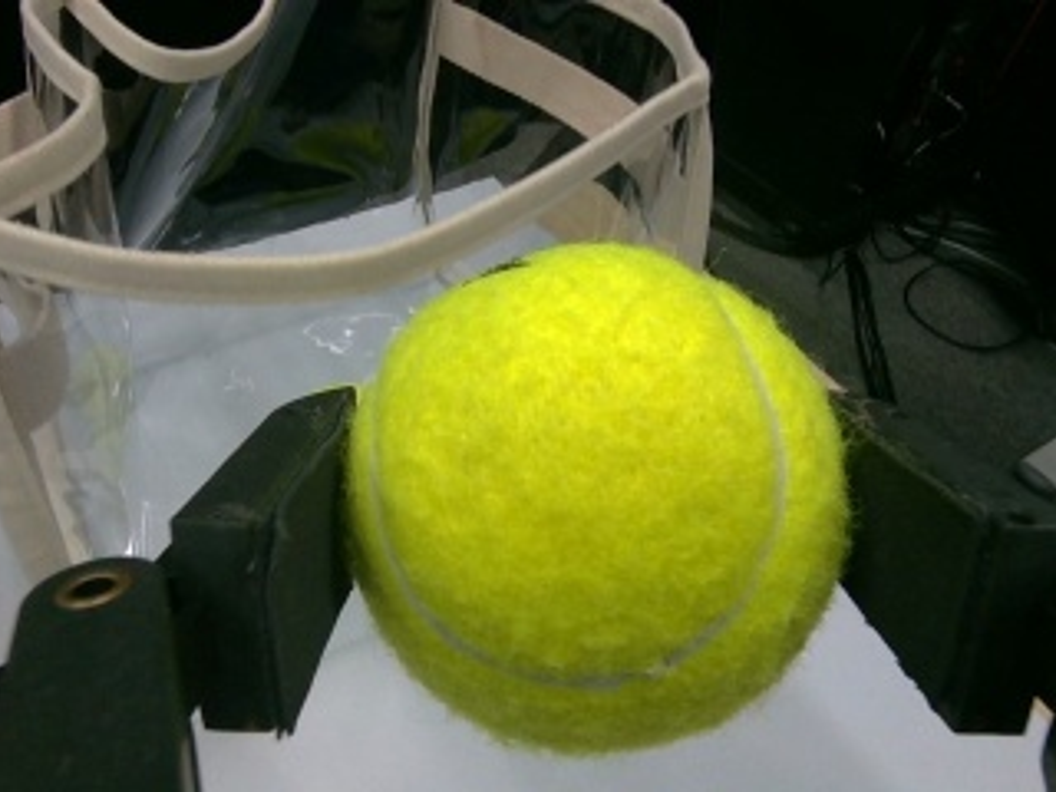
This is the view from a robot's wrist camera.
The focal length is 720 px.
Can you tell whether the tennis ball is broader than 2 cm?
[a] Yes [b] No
a
